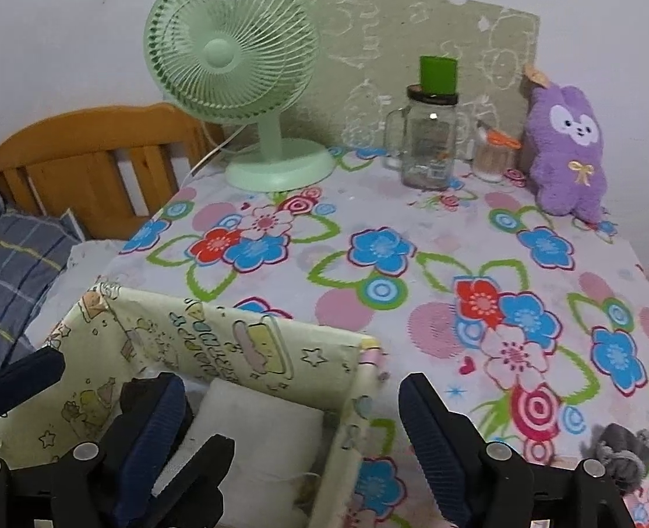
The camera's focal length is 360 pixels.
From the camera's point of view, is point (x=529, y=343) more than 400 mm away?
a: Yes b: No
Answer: b
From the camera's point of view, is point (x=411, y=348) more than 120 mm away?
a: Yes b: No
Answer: a
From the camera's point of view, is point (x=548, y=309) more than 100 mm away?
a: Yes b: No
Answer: a
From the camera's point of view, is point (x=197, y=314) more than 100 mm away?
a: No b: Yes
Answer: b
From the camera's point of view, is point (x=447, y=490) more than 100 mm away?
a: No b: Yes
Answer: a
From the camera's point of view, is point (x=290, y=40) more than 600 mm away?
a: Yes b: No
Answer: b
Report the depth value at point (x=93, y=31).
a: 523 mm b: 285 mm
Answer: a
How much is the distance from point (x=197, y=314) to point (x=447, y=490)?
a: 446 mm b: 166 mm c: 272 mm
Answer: b
